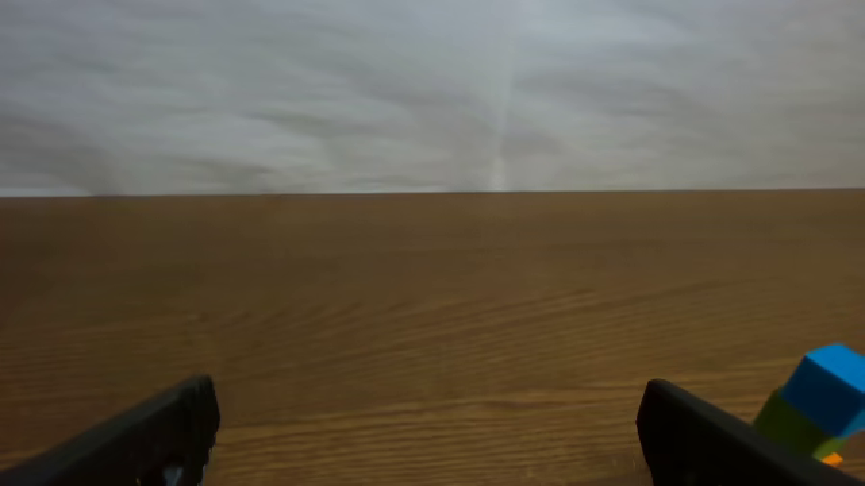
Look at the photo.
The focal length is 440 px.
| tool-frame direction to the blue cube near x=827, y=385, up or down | down |
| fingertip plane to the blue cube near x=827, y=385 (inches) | 3.6 |
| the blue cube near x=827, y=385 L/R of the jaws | right |
